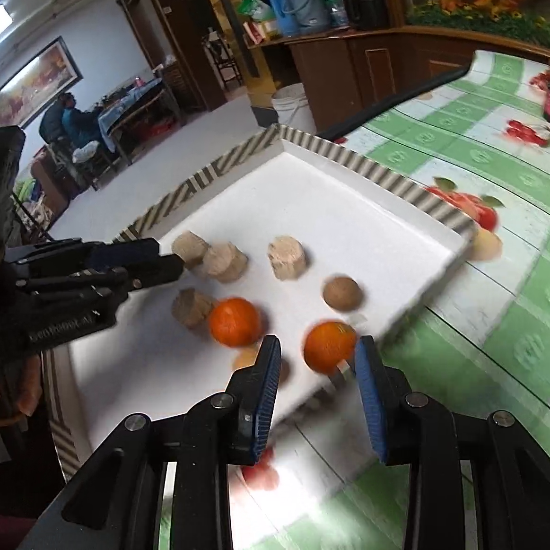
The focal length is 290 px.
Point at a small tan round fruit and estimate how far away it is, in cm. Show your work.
Position in the image: (340, 292)
Opposite edges: (328, 280), (356, 308)
Span in the image = sqrt((356 - 328)**2 + (308 - 280)**2) = 40 px
True span ~ 2.4 cm
Depth = focal length * true span / span in the image = 290 * 2.4 / 40 = 17.4 cm
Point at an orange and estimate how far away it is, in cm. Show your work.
Position in the image: (330, 341)
Opposite edges: (323, 373), (335, 321)
Span in the image = sqrt((335 - 323)**2 + (373 - 321)**2) = 53 px
True span ~ 2.8 cm
Depth = focal length * true span / span in the image = 290 * 2.8 / 53 = 15.3 cm
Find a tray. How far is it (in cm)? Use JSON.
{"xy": [362, 220], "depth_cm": 22.2}
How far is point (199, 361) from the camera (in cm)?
18.4
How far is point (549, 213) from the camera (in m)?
0.184
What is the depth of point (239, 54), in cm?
167.8
